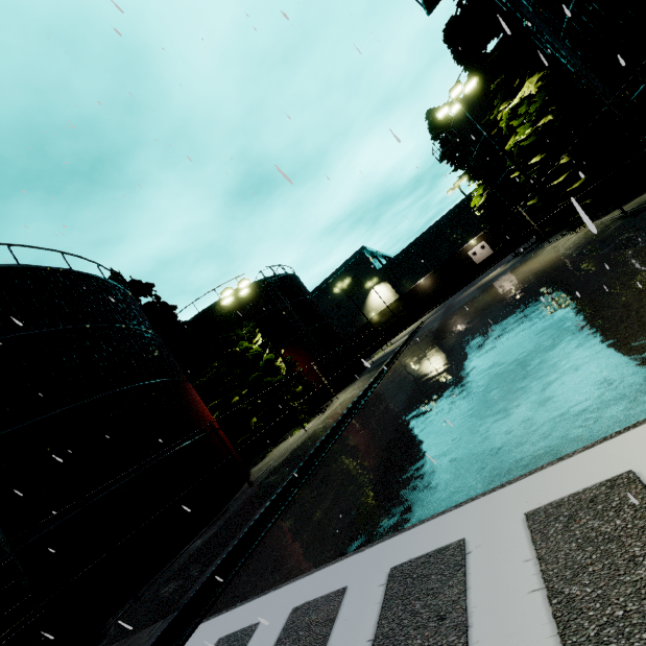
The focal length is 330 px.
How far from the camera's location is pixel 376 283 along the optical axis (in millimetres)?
58271

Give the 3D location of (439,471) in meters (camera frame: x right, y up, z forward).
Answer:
(1.53, -1.95, 4.35)

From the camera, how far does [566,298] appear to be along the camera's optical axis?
773 cm

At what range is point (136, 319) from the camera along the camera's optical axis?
1700cm

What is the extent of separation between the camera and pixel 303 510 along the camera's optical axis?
262 inches

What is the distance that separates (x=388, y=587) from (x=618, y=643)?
1861 millimetres

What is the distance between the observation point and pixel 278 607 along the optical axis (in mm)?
3976

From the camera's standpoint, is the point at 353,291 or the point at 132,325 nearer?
the point at 132,325

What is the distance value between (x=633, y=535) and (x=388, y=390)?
35.8 ft

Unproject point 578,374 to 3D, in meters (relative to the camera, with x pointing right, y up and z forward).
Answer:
(3.23, -0.65, 4.21)

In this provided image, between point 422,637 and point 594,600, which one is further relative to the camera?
point 422,637

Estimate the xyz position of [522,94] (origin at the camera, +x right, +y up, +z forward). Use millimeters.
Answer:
(10046, 11486, 16922)

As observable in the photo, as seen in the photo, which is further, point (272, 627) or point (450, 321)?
point (450, 321)

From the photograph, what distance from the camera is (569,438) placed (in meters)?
3.21

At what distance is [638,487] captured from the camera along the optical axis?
227 centimetres

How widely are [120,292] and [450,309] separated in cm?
2591

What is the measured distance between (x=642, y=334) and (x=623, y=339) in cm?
21

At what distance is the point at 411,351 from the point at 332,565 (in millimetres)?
17184

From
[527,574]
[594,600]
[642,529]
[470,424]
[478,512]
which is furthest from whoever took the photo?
[470,424]

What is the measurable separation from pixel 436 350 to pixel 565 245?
8.61 meters

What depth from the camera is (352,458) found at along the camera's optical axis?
7688mm

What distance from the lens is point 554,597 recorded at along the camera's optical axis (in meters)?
1.99

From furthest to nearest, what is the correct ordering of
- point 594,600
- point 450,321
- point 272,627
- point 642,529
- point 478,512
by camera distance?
1. point 450,321
2. point 272,627
3. point 478,512
4. point 642,529
5. point 594,600
